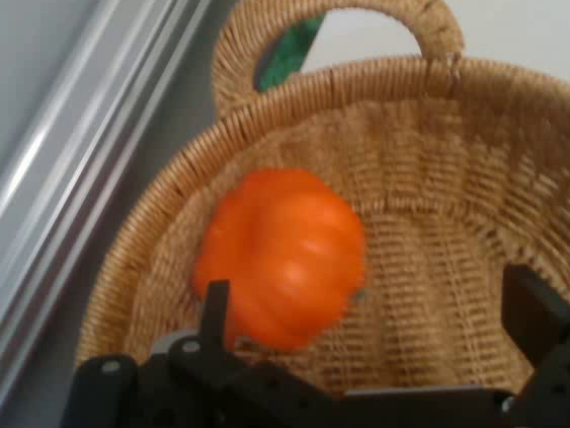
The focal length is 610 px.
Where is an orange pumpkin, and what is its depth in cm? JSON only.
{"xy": [282, 256], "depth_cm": 27.1}
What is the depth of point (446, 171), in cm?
30.9
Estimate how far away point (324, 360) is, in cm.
30.1
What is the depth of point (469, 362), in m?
0.28
